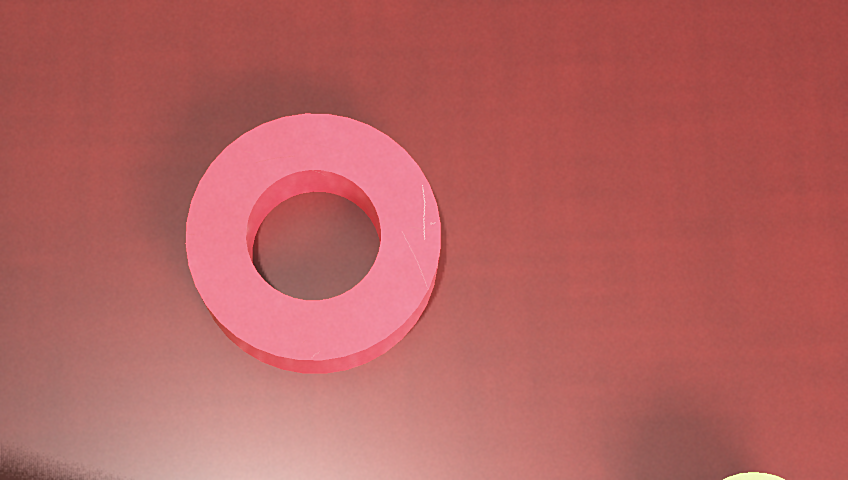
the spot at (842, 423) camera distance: 39.3 cm
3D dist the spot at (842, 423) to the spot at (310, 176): 14.3 cm
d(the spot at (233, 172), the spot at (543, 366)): 8.9 cm
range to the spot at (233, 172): 38.5 cm
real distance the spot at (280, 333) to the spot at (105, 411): 5.0 cm
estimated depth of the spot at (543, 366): 39.4 cm
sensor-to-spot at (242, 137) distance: 38.7 cm
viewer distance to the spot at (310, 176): 39.1 cm
